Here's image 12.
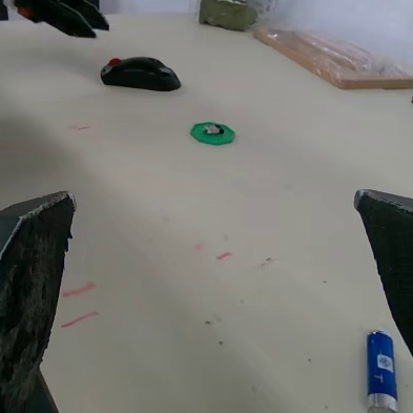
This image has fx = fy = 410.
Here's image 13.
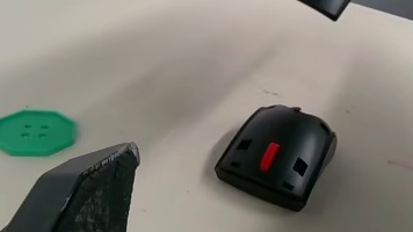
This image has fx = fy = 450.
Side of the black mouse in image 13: right.
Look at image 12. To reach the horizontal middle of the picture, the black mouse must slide right.
